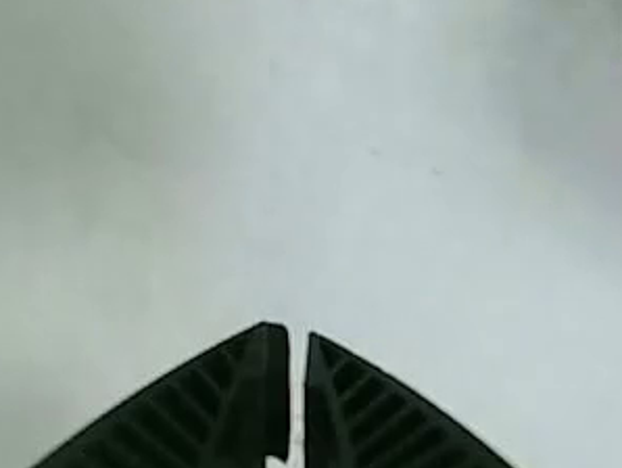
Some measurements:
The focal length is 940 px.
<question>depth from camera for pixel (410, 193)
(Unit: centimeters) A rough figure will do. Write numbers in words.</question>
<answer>eighteen centimetres</answer>
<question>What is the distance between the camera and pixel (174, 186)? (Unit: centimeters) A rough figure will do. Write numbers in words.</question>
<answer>eighteen centimetres</answer>
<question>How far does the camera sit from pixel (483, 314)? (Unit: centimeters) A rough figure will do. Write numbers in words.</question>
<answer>eighteen centimetres</answer>
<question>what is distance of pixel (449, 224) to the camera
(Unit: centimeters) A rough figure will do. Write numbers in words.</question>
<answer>eighteen centimetres</answer>
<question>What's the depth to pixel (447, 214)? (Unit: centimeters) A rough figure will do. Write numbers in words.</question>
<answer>eighteen centimetres</answer>
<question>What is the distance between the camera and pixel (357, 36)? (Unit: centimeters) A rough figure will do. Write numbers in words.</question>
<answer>eighteen centimetres</answer>
